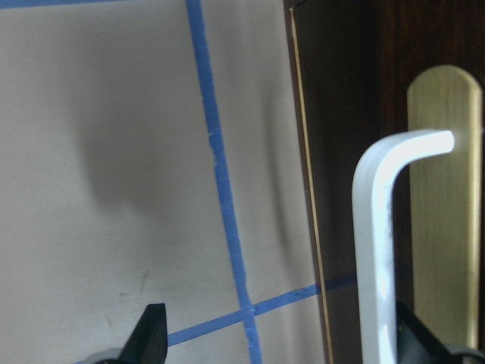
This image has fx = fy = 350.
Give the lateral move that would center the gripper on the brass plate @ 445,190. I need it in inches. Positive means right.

2.6

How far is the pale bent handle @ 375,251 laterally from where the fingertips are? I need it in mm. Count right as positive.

36

